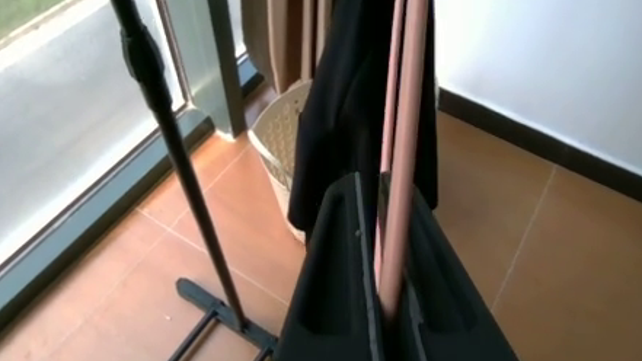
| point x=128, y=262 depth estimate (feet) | 4.1 |
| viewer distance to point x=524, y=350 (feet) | 3.5 |
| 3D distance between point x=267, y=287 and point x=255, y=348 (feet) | 0.5 |
